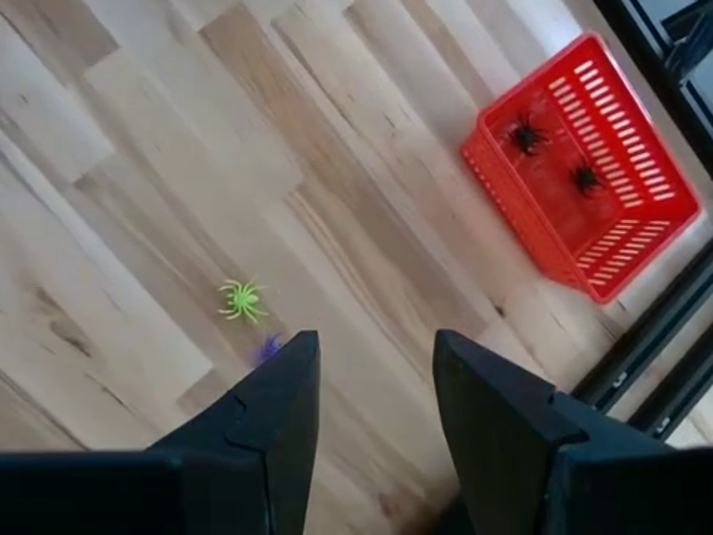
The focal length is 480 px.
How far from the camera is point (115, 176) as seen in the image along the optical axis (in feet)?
0.977

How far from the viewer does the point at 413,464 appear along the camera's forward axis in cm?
34.9

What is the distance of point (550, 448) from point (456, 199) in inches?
12.40

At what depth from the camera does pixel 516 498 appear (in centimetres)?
6.9

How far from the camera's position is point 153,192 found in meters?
0.304

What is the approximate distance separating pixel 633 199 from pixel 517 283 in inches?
4.49

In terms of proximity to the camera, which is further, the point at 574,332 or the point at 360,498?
the point at 574,332

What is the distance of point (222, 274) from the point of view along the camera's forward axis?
31.5 cm

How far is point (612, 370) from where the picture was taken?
1.235ft

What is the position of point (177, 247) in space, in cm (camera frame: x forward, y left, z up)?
(30.7, 11.6, 1.3)

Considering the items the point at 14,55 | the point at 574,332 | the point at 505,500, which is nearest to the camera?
the point at 505,500

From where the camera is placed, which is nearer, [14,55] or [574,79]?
[14,55]

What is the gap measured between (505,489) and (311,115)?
0.987 ft

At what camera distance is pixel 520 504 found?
6.8cm

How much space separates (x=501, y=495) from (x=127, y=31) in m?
0.339

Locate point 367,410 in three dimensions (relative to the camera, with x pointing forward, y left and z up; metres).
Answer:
(0.340, -0.007, -0.101)

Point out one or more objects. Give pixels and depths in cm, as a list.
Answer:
- green spider (242,302): 31.8 cm
- red basket (591,161): 38.9 cm

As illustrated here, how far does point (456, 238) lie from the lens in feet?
1.188
